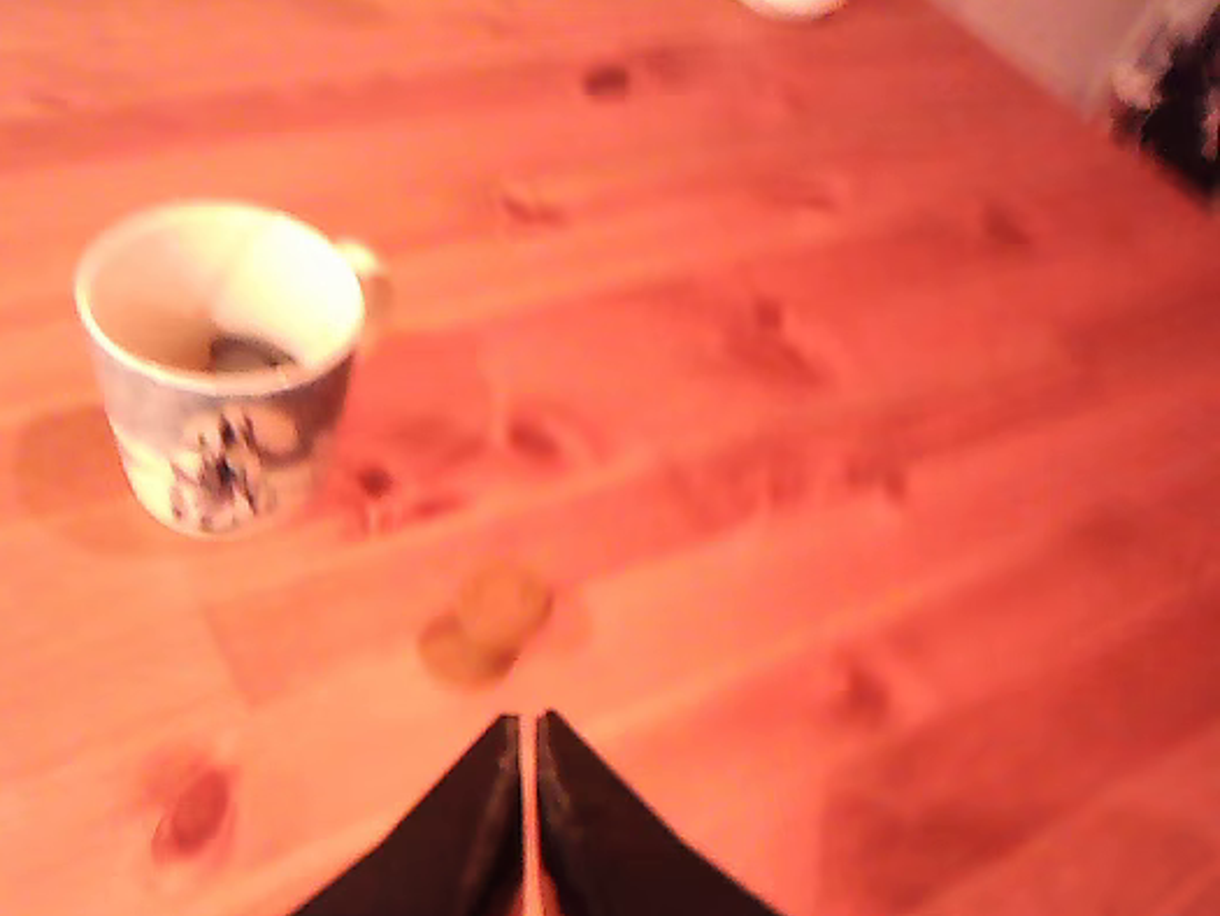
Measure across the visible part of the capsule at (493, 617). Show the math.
Actual size ≈ 4.8 cm
Edges: (440, 676), (534, 573)
Apparent size = √((534 − 440)² + (676 − 573)²) = 139 px
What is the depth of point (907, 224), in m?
0.553
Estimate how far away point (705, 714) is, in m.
0.348
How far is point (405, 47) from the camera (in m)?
0.576
